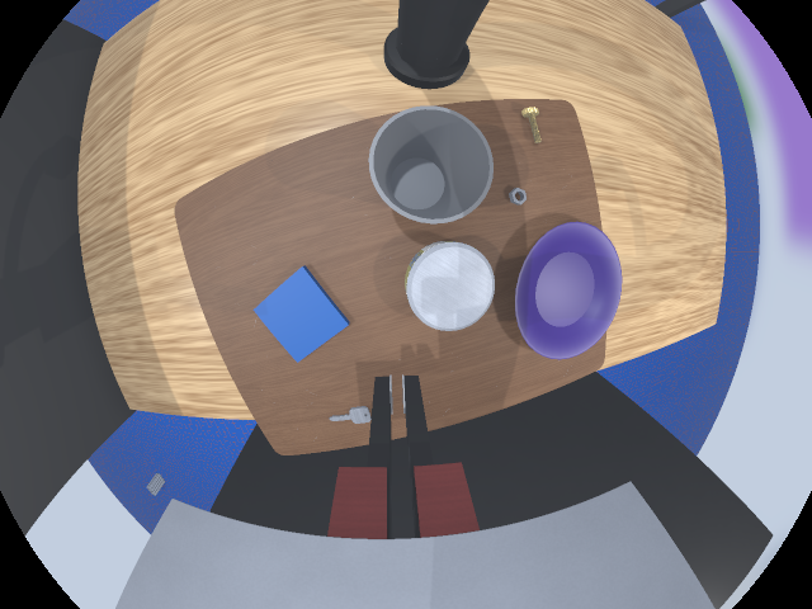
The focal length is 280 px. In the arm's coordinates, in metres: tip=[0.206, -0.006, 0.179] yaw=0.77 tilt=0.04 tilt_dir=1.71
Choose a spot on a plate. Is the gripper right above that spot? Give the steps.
Plate: at (567, 291)
Going straight down, the gripper lands at: (392, 322)
Error right in the image ≈ 0.209 m
Error up in the image ≈ 0.032 m
Image right, in the arm's axes = (cos(yaw), sin(yaw)) = (cos(0.77), sin(0.77)) = (0.718, 0.696)
Image up, in the arm's axes = (-sin(yaw), cos(yaw)) = (-0.696, 0.718)
Move = error right × image right + error up × image up = 0.209 × (0.718, 0.696) + 0.032 × (-0.696, 0.718) = (0.128, 0.168) m
Goal = tip + move = (0.206, -0.006) + (0.128, 0.168) = (0.334, 0.162) m
Distance to move = √(0.128² + 0.168²) = 0.211 m
Lined up (within 0.02 m)? 0.211 ≥ 0.02, so no
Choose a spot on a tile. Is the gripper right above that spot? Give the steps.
Tile: at (301, 315)
Going straight down, the gripper lands at: (392, 322)
Error right in the image ≈ -0.094 m
Error up in the image ≈ 0.013 m
Image right, in the arm's axes = (cos(yaw), sin(yaw)) = (cos(0.77), sin(0.77)) = (0.718, 0.696)
Image up, in the arm's axes = (-sin(yaw), cos(yaw)) = (-0.696, 0.718)
Move = error right × image right + error up × image up = -0.094 × (0.718, 0.696) + 0.013 × (-0.696, 0.718) = (-0.077, -0.056) m
Goal = tip + move = (0.206, -0.006) + (-0.077, -0.056) = (0.129, -0.062) m
Distance to move = √((-0.077)² + (-0.056)²) = 0.095 m
Lined up (within 0.02 m)? 0.095 ≥ 0.02, so no
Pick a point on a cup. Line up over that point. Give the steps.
Cup: at (430, 164)
Going straight down, the gripper lands at: (392, 322)
Error right in the image ≈ 0.041 m
Error up in the image ≈ 0.163 m
Image right, in the arm's axes = (cos(yaw), sin(yaw)) = (cos(0.77), sin(0.77)) = (0.718, 0.696)
Image up, in the arm's axes = (-sin(yaw), cos(yaw)) = (-0.696, 0.718)
Move = error right × image right + error up × image up = 0.041 × (0.718, 0.696) + 0.163 × (-0.696, 0.718) = (-0.084, 0.146) m
Goal = tip + move = (0.206, -0.006) + (-0.084, 0.146) = (0.122, 0.140) m
Distance to move = √((-0.084)² + 0.146²) = 0.168 m
Lined up already (within 0.02 m)? 0.168 ≥ 0.02, so no
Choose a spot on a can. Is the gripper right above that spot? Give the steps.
Can: at (449, 286)
Going straight down, the gripper lands at: (392, 322)
Error right in the image ≈ 0.052 m
Error up in the image ≈ 0.045 m
Image right, in the arm's axes = (cos(yaw), sin(yaw)) = (cos(0.77), sin(0.77)) = (0.718, 0.696)
Image up, in the arm's axes = (-sin(yaw), cos(yaw)) = (-0.696, 0.718)
Move = error right × image right + error up × image up = 0.052 × (0.718, 0.696) + 0.045 × (-0.696, 0.718) = (0.006, 0.069) m
Goal = tip + move = (0.206, -0.006) + (0.006, 0.069) = (0.212, 0.063) m
Distance to move = √(0.006² + 0.069²) = 0.069 m
Lined up (within 0.02 m)? 0.069 ≥ 0.02, so no
